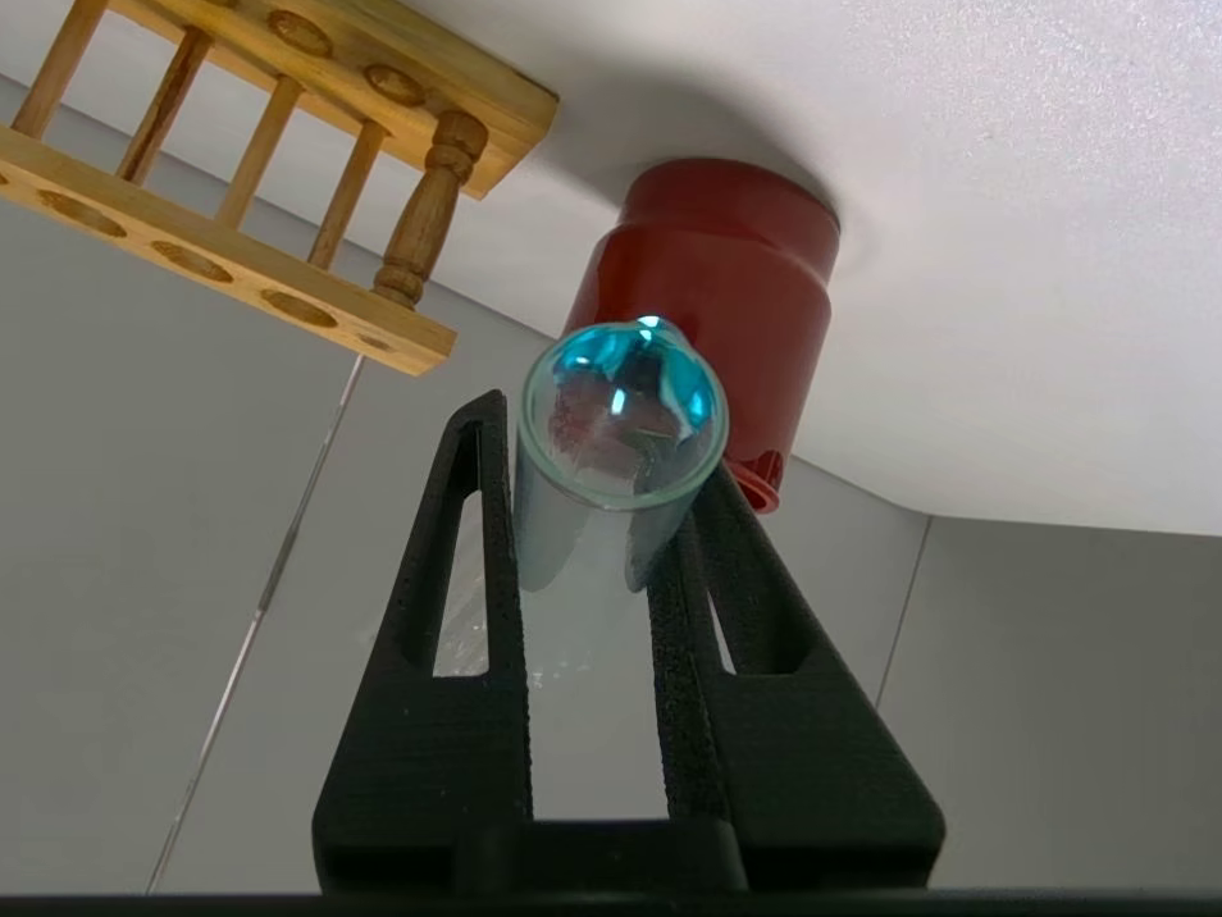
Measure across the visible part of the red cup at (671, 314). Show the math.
Actual size ≈ 7.4 cm
Endpoints: (579, 289), (817, 355)
Size in the image = sqrt((817 - 579)^2 + (355 - 289)^2) = 247 px
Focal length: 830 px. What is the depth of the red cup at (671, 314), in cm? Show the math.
Depth = focal length * actual size / size in the image = 830 * 7.4 / 247 = 24.9 cm
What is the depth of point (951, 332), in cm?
29.8
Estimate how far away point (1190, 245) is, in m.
0.206
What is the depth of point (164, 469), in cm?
40.6
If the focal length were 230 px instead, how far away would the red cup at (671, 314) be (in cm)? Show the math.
Depth = focal length * actual size / size in the image = 230 * 7.4 / 247 = 6.9 cm
